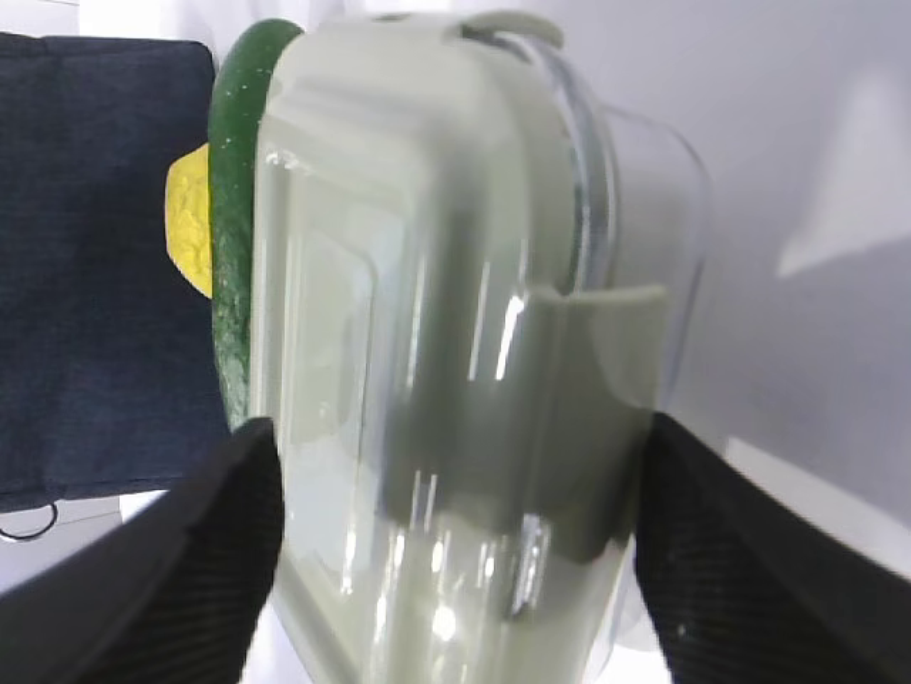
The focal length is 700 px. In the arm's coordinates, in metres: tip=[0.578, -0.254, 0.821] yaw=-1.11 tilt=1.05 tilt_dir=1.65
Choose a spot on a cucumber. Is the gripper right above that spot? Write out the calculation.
Cucumber: pixel (245, 77)
Spot straight below the gripper: (451, 462)
Gap right in the picture ≈ -0.141 m
Gap up in the picture ≈ 0.094 m
Picture right, in the arm's axes = (cos(yaw), sin(yaw)) = (cos(-1.11), sin(-1.11)) = (0.445, -0.896)
Picture up, in the arm's axes = (-sin(yaw), cos(yaw)) = (0.896, 0.445)
Move = gap right × picture right + gap up × picture up = -0.141 × (0.445, -0.896) + 0.094 × (0.896, 0.445) = (0.021, 0.168) m
Goal = tip + move = (0.578, -0.254) + (0.021, 0.168) = (0.599, -0.086) m
Length of the move = √(0.021² + 0.168²) = 0.169 m
Lined up (within 0.02 m)? 0.169 ≥ 0.02, so no
